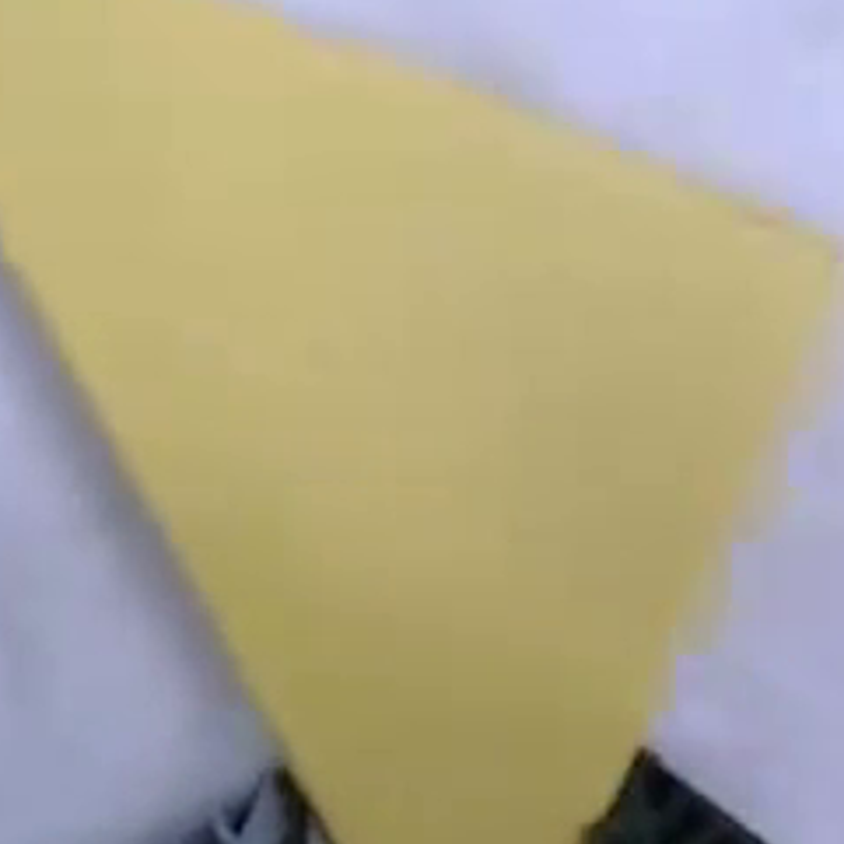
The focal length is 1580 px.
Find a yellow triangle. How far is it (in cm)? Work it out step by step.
Pixel: (439, 376)
Opposite edges: (128, 466), (660, 169)
Size in the image = √((660 - 128)² + (466 - 169)²) = 609 px
Physical size ≈ 4.1 cm
Distance from the camera = focal length · physical size / size in the image = 1580 · 4.1 / 609 = 10.6 cm
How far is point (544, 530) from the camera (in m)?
0.110
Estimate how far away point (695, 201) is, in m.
0.105
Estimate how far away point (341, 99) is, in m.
0.101
